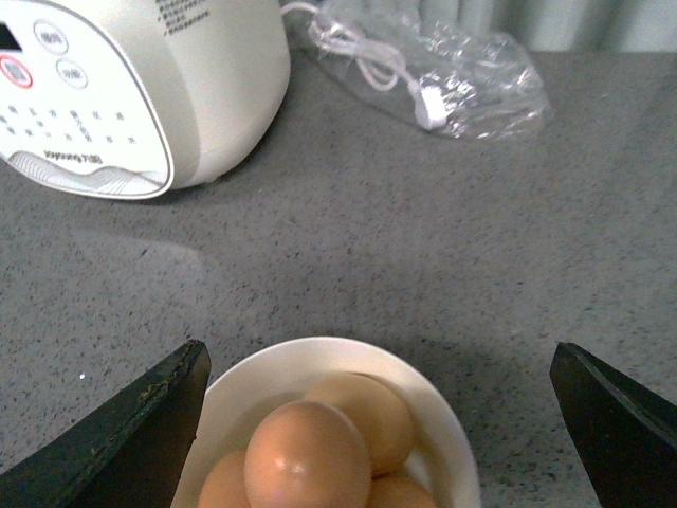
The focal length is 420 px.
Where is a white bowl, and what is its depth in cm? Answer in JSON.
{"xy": [276, 376], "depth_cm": 19.1}
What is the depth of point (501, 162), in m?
0.330
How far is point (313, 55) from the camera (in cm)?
44.9
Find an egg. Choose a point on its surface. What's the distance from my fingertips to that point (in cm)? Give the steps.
Where the fingertips would meet: pixel (372, 353), depth ≈ 10.0 cm
Egg: pixel (307, 460), depth ≈ 12.3 cm
Ahead = object depth - fingertip depth = 12.3 - 10.0 = 2.3 cm
Right of the fingertips ≈ -1.7 cm
Down from the fingertips ≈ 3.7 cm
Straight-line distance = √(ahead² + right² + down²) = √(2.3² + (-1.7)² + 3.7²) = 4.7 cm
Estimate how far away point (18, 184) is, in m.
0.359
